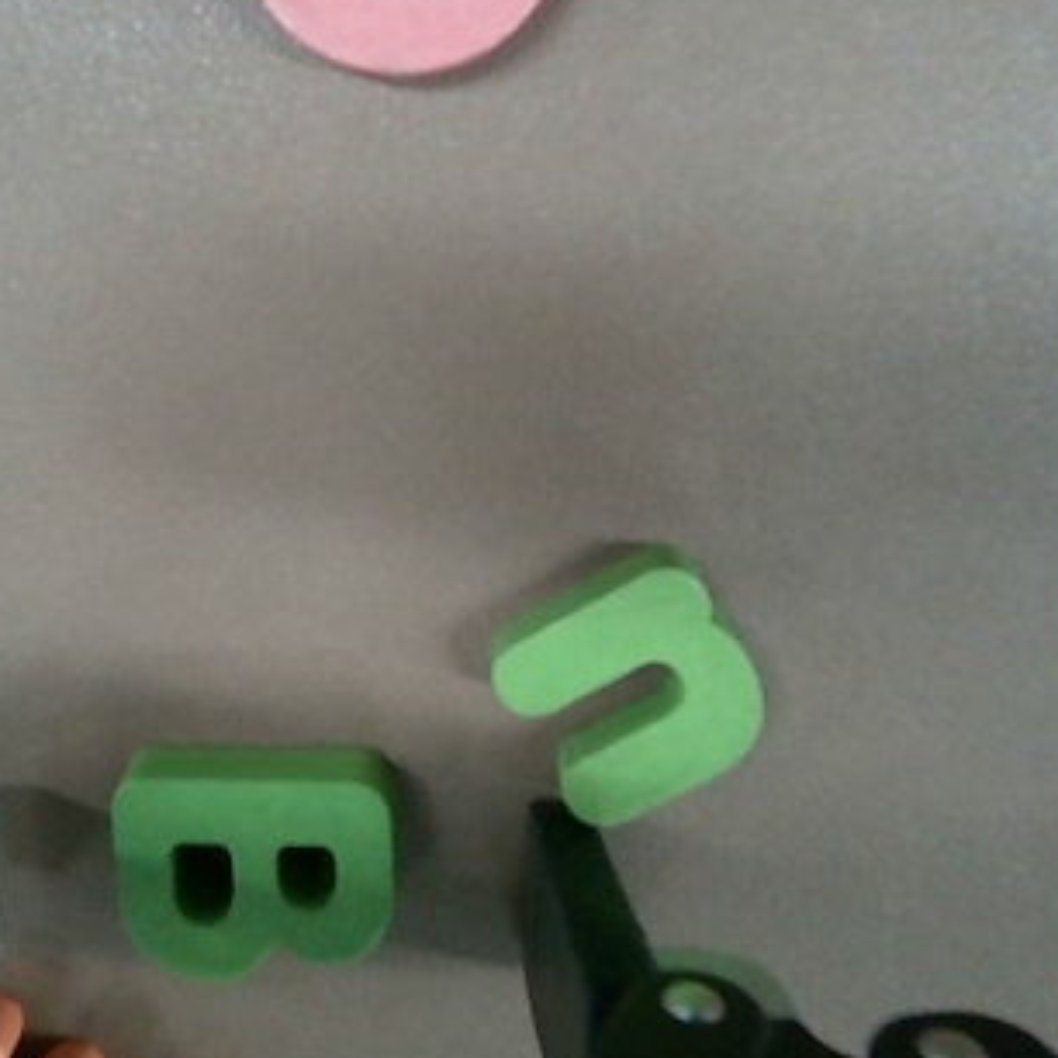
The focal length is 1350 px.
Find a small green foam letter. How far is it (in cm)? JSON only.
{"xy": [644, 613], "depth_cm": 13.7}
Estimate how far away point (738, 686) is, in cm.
13.7
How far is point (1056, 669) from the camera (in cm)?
14.1
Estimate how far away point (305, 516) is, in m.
0.15
